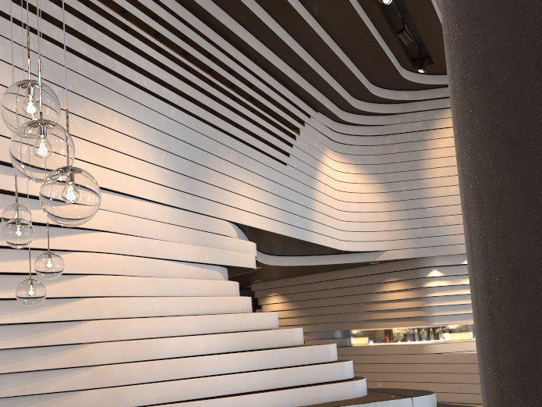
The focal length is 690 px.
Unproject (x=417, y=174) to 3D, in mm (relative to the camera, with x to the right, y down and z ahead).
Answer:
(2701, -522, 12890)

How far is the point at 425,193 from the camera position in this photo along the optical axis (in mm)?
12807

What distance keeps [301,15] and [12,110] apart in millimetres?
7543

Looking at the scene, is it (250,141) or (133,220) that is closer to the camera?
(133,220)

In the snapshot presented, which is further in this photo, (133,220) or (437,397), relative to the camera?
(437,397)

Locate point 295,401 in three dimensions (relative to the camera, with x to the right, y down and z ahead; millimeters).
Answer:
(227, 1792, 6163)

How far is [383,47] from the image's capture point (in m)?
10.9

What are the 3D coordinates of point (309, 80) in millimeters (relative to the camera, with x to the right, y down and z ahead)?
(593, -1909, 10952)

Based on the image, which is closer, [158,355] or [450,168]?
[158,355]

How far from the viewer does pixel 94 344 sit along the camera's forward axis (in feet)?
17.5

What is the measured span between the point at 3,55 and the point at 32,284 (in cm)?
187

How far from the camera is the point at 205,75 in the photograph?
7.88 meters

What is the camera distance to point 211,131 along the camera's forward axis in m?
7.78

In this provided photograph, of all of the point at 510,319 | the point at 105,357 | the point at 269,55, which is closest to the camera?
the point at 510,319

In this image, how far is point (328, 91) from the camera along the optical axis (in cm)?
1150

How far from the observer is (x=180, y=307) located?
244 inches

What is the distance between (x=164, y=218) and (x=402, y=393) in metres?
2.88

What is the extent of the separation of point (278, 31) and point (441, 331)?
7.19m

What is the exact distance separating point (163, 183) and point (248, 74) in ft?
10.1

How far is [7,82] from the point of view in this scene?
15.6 ft

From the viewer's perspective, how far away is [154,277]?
608cm

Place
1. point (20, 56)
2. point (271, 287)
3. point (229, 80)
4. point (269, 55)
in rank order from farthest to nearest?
point (271, 287)
point (269, 55)
point (229, 80)
point (20, 56)

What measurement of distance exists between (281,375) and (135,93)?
9.59ft
